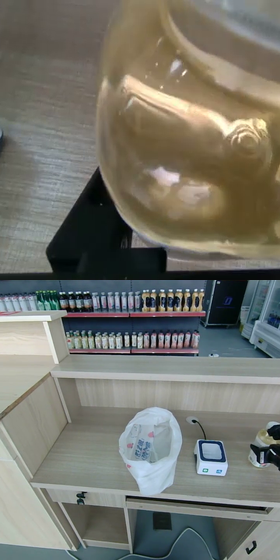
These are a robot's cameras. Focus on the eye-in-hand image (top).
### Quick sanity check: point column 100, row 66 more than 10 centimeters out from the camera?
Yes

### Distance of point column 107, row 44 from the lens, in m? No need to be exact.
0.20 meters

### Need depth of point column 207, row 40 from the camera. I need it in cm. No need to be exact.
21 centimeters

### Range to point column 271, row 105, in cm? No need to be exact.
17 centimeters

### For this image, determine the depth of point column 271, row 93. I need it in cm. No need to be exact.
18 centimeters

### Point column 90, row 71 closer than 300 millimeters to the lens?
Yes

